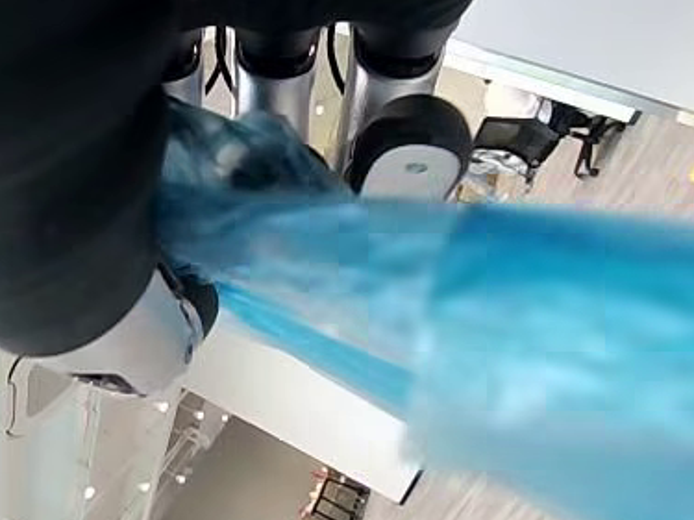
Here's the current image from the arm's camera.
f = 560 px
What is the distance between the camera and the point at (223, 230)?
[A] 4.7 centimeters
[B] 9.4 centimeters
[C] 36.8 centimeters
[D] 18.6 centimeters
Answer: [B]
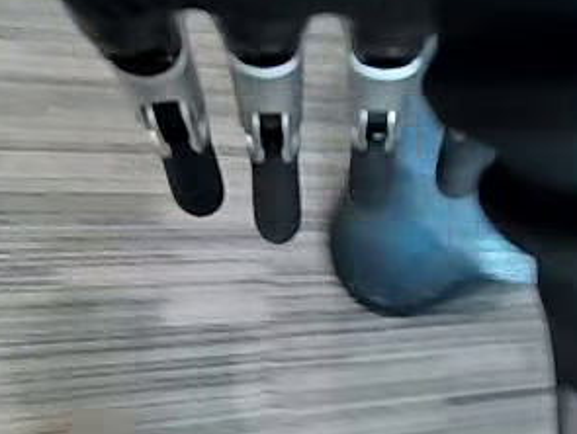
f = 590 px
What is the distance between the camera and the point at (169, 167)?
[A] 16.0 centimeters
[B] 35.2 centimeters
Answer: [A]
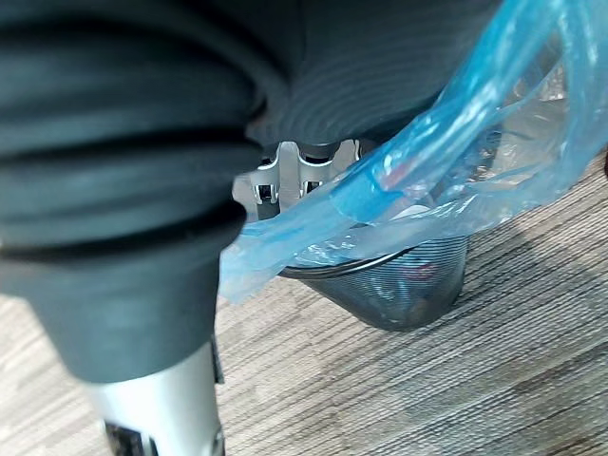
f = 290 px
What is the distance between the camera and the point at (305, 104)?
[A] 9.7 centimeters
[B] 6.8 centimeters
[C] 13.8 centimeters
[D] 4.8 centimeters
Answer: [B]
